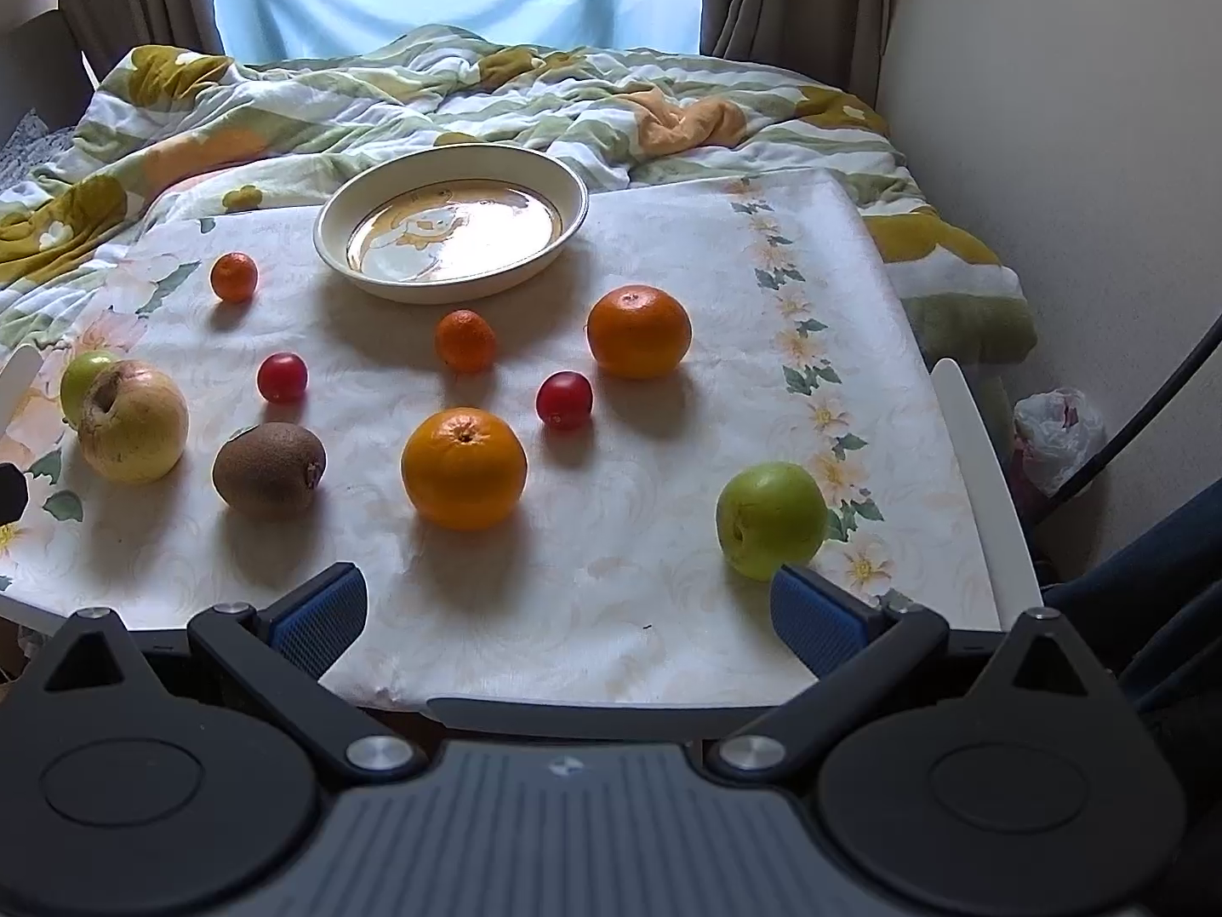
Is this statement false or true: the orange at (462, 466) is not to the left of the green apple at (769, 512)? Answer: false
In a Ken Burns effect going from the orange at (462, 466) to the green apple, does the view drift right or left? Answer: right
